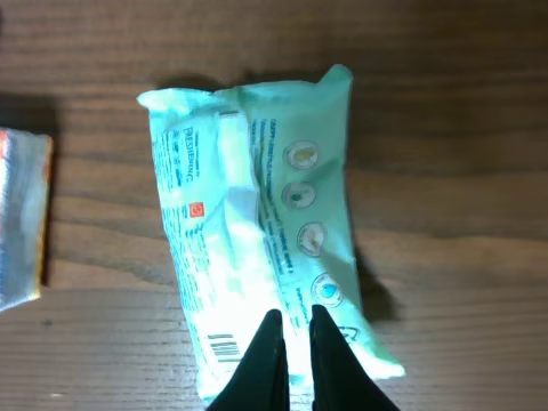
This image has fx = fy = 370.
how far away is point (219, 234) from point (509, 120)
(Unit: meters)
That's roughly 0.124 m.
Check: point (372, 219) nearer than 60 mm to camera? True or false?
False
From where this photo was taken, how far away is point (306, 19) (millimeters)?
It's about 150 mm away.
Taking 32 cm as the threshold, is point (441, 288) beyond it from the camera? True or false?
False
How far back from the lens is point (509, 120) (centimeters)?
Maybe 14.5 cm.
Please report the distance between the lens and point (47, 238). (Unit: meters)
0.171 m.
